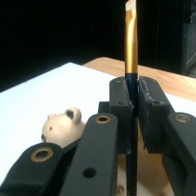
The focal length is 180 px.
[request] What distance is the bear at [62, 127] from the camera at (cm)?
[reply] 10.4 cm
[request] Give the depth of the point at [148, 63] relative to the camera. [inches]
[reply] 53.5 in
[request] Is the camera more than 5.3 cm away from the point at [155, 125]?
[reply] yes
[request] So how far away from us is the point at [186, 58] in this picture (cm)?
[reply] 148.4 cm
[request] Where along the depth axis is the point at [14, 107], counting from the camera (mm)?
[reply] 343 mm
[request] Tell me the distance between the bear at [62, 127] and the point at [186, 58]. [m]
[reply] 1.638 m
